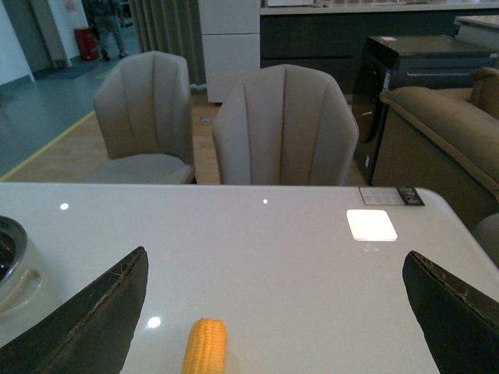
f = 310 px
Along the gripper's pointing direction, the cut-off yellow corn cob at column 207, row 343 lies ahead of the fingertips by 15.1 cm.
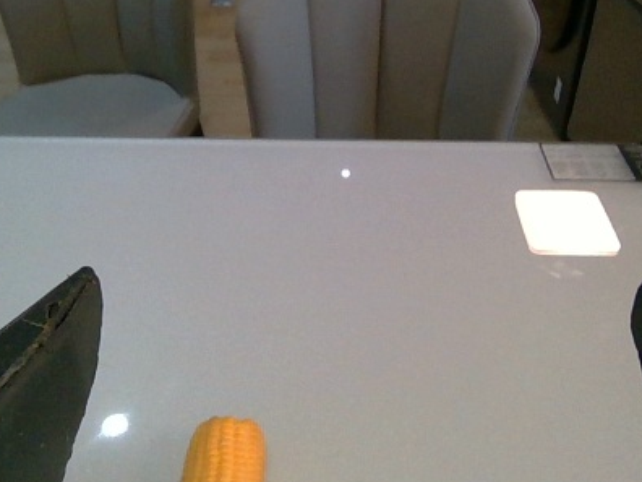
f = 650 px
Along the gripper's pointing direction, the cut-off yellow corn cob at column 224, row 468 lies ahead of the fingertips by 15.1 cm.
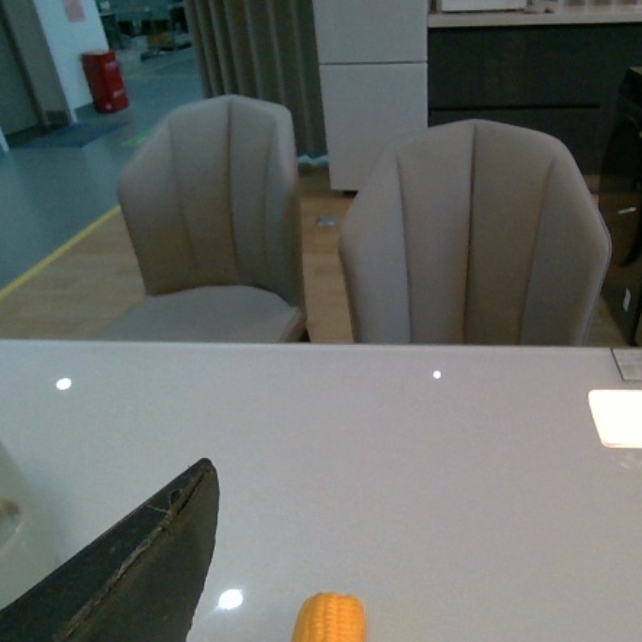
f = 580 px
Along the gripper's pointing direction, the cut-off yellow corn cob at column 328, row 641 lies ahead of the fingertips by 14.8 cm.
